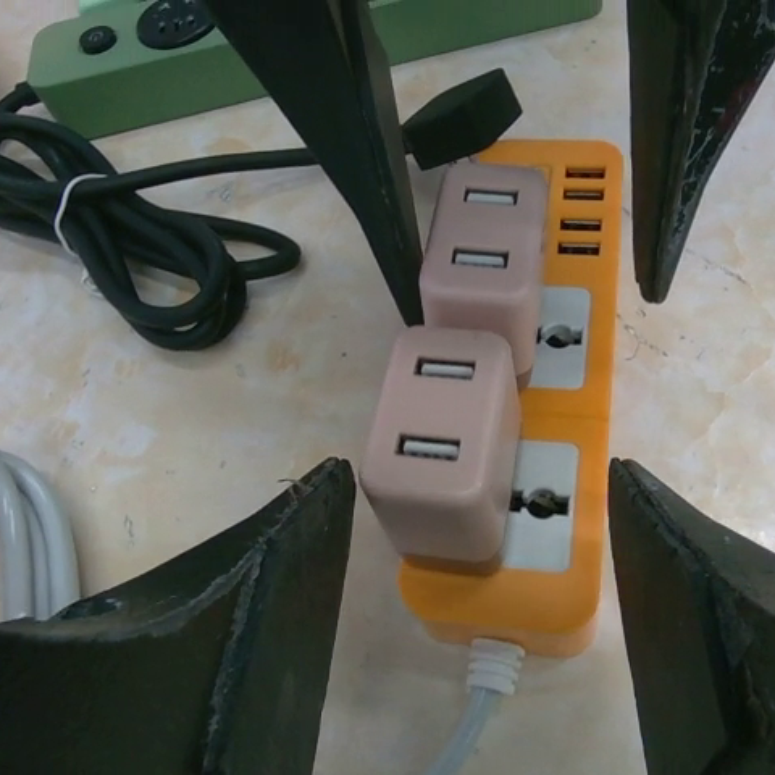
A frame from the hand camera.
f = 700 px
So how far away from us is the plug near x=483, y=254 in this picture?
Options: 3.6 inches | 2.2 inches | 5.9 inches
5.9 inches
What lateral offset do the fingertips have to make up to be aligned with the orange socket strip near x=530, y=609?
Right: 0.5 inches.
Can you tell how far the orange socket strip near x=530, y=609 is from the camera?
Options: 1.6 inches | 6.1 inches | 0.8 inches | 3.1 inches
6.1 inches
